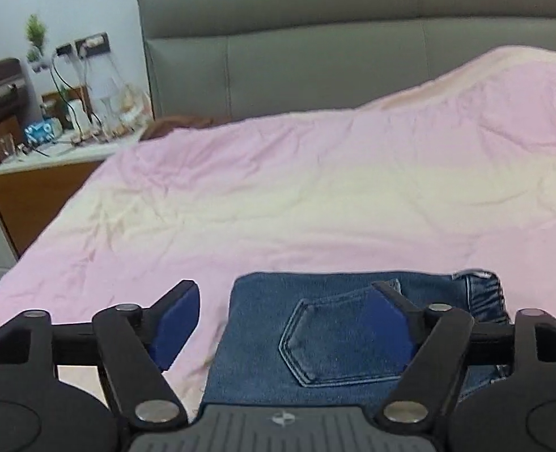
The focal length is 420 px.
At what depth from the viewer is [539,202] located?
0.62 metres

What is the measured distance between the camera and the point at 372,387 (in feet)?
1.21

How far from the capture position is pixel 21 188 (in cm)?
145.2

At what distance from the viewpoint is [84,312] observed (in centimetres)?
56.3

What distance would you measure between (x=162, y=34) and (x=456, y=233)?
1253 mm

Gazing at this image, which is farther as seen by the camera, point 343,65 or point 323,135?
point 343,65

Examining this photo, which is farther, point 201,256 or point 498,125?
point 498,125

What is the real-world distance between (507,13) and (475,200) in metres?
0.88

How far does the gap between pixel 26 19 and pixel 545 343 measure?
85.49 inches

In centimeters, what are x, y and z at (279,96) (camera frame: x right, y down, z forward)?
(0.3, -40.6, 127.3)

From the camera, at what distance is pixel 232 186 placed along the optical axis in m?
0.83

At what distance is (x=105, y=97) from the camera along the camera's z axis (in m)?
1.61

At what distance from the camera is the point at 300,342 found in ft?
1.45

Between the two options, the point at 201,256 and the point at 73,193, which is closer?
the point at 201,256

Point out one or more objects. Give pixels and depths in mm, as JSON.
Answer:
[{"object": "blue jeans", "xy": [326, 342], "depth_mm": 433}, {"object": "grey padded headboard", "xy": [394, 36], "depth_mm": 1184}, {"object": "cluttered nightstand", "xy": [54, 172], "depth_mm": 1372}, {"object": "pink bedspread", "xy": [394, 195], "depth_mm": 725}]

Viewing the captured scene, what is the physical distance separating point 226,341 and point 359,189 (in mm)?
416

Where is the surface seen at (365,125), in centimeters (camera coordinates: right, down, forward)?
(21.0, -24.1, 96.9)

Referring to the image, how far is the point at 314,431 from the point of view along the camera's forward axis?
0.195ft
